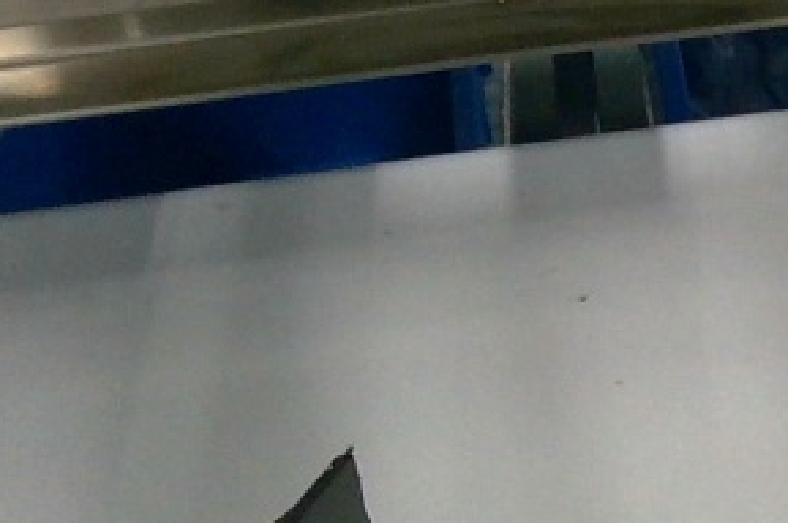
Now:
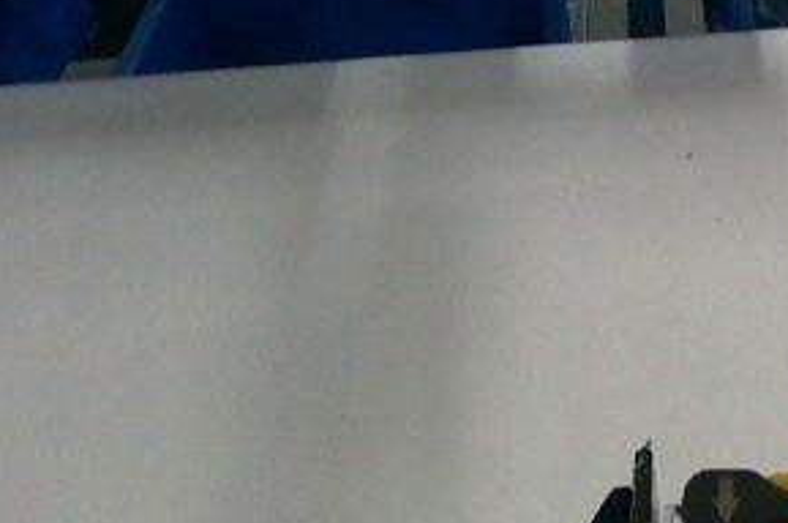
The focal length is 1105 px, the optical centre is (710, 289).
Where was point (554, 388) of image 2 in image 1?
out of view
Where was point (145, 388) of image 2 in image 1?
out of view
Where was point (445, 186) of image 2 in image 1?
[289, 354]
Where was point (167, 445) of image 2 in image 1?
out of view
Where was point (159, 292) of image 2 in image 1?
out of view
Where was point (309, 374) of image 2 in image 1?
out of view
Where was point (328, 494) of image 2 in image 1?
out of view
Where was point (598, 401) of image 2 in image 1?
out of view
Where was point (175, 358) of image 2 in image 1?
out of view
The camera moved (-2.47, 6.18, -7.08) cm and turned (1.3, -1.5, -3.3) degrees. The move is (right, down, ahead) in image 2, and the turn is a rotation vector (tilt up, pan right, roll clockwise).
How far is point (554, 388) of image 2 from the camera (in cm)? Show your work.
Same point in image 1: out of view, so can't triangulate
Estimated depth ~ 37.4 cm
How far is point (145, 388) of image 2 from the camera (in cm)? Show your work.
Same point in image 1: out of view, so can't triangulate
Estimated depth ~ 37.8 cm
